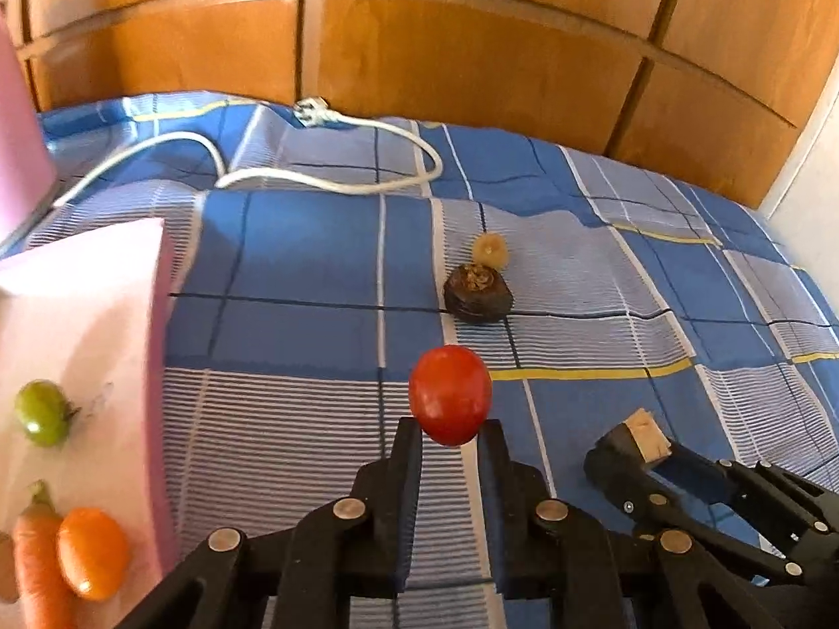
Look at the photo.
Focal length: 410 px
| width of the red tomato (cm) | 2.5 |
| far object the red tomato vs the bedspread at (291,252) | bedspread |
